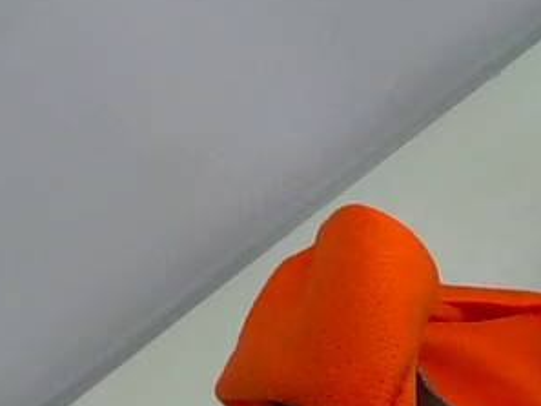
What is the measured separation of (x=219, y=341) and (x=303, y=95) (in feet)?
0.876

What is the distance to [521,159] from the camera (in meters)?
0.715

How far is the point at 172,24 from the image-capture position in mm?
606

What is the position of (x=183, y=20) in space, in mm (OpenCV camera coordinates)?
(-68, -146, 608)

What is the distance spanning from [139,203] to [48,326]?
168 millimetres

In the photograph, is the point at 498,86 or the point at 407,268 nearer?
the point at 407,268

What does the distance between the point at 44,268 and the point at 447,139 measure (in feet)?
1.413

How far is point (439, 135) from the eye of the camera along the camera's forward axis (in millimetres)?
780

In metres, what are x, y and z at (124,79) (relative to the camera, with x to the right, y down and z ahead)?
(-0.117, -0.100, 0.619)

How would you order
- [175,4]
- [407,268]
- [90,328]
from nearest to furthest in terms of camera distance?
[407,268] → [175,4] → [90,328]

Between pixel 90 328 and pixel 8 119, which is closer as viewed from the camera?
pixel 8 119

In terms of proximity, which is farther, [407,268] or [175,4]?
[175,4]

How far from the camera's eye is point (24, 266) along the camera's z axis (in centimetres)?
69.2

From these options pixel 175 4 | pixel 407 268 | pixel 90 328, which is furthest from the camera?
pixel 90 328

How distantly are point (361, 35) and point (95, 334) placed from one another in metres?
0.415

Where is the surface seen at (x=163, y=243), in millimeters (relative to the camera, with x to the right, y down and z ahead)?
(-106, 42, 744)

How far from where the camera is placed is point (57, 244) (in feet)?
2.273

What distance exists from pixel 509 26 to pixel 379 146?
191 millimetres

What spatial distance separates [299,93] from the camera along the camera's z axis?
70.2 cm

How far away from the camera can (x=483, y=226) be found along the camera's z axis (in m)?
0.692

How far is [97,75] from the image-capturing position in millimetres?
607

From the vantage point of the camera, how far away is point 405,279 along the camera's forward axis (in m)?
0.110

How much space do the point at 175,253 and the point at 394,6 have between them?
0.331m
